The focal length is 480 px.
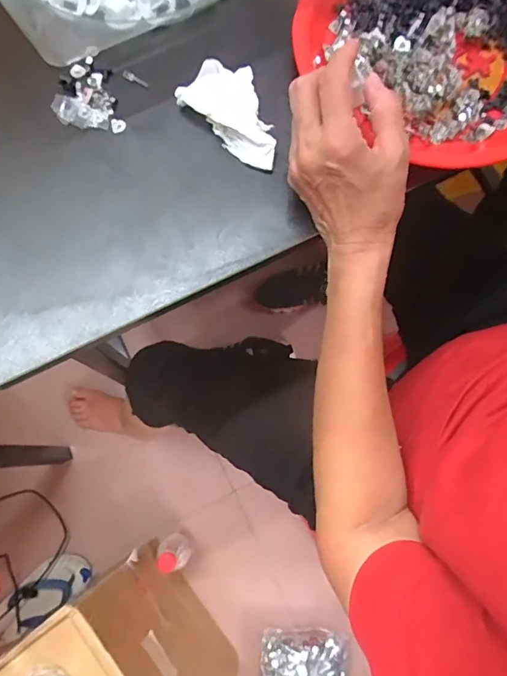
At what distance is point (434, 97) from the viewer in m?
0.400

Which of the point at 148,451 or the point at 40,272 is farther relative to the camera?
the point at 148,451

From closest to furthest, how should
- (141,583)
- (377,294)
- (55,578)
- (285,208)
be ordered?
(377,294)
(285,208)
(141,583)
(55,578)

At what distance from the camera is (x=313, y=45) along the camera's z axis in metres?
0.404

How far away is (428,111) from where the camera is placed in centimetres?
39.8

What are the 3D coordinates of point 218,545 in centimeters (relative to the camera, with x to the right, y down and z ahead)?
(-7.5, 44.3, 102.2)

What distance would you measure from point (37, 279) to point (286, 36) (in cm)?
28.3

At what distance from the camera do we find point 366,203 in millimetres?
336

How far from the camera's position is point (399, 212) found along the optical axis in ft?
1.129

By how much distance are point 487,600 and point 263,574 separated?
88.5 cm

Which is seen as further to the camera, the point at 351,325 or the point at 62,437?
the point at 62,437

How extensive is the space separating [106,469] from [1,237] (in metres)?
0.796

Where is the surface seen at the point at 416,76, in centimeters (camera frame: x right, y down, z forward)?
(13.4, -21.5, 40.4)

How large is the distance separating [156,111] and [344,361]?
26.0 cm

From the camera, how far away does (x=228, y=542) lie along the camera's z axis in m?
1.025

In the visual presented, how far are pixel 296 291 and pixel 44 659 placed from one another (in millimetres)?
816

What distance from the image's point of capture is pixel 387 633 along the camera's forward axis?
0.263 m

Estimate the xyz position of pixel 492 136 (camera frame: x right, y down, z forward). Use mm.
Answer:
(189, -159, 390)

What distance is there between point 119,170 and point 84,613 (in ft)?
1.690

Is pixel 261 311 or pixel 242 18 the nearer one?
pixel 242 18

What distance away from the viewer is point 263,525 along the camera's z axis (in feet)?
3.415

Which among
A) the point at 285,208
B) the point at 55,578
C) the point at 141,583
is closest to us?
the point at 285,208

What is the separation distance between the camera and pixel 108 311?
0.371m
